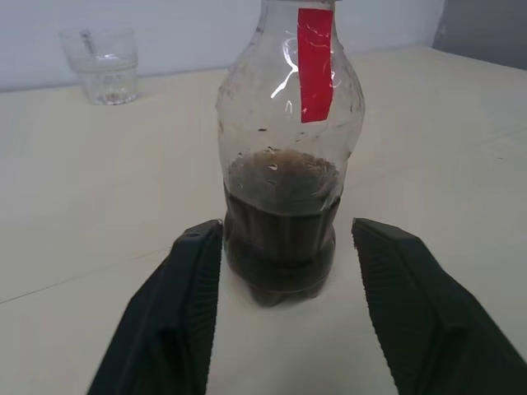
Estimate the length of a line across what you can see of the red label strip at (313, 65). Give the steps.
True span ≈ 1.1 cm
Edges: (298, 65), (331, 66)
Apparent span = √((331 - 298)² + (66 - 65)²) = 33 px
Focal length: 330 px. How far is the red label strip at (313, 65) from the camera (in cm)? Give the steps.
Depth = focal length · true span / apparent span = 330 · 1.1 / 33 = 11.0 cm
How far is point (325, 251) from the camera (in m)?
0.169
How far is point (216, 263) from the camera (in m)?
0.085
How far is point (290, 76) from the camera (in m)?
0.112
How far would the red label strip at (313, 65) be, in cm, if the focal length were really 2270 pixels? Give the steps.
Depth = focal length · true span / apparent span = 2270 · 1.1 / 33 = 75.7 cm
